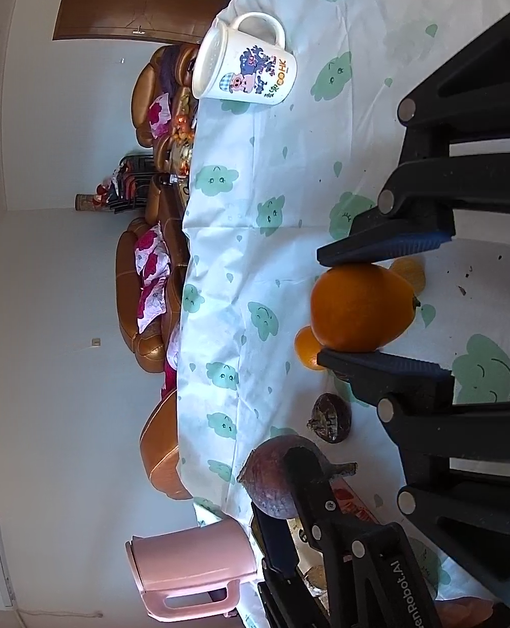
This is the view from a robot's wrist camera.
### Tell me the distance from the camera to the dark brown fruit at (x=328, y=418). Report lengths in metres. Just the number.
0.24

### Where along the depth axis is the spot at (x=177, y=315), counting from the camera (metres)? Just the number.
2.20

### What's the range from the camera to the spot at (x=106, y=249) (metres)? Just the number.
3.65

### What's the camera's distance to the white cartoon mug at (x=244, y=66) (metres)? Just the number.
0.24

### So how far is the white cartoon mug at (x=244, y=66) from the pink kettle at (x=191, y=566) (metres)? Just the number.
0.70

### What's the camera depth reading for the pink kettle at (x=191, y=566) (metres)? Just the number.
0.39

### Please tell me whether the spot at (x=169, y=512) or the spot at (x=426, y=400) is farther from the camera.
spot at (x=169, y=512)

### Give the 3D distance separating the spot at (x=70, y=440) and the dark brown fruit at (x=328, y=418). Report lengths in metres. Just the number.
2.66

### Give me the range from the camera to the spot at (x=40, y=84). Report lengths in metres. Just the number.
2.43

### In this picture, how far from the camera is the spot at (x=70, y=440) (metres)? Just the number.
2.13

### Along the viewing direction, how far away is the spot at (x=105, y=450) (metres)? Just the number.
2.19

